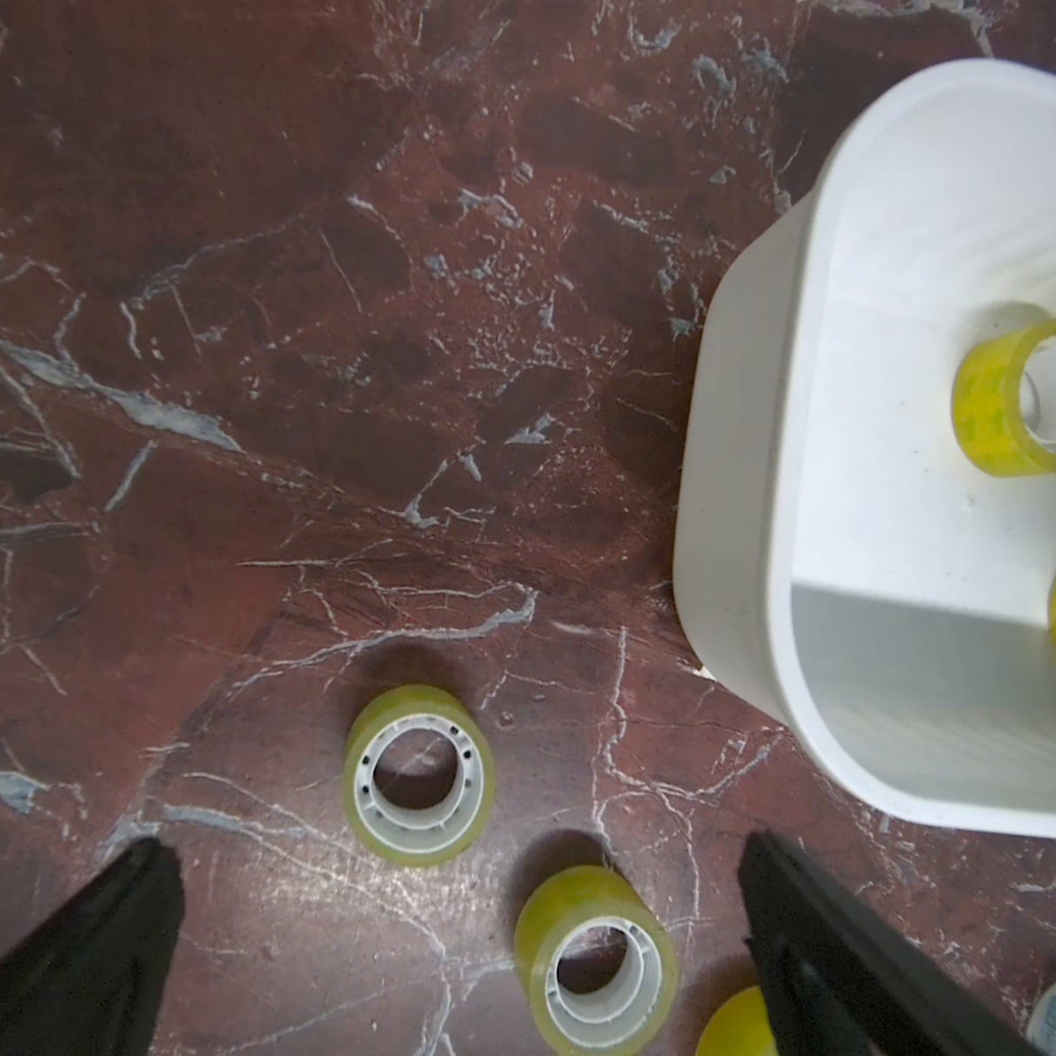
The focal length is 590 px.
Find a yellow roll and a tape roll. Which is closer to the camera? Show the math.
Yellow roll: pixel (1032, 405), depth ≈ 19.9 cm
Tape roll: pixel (610, 1021), depth ≈ 17.6 cm
Depths: 17.6 < 19.9
Closer: tape roll
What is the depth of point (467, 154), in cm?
18.1
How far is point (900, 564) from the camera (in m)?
0.204
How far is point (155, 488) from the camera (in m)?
0.166
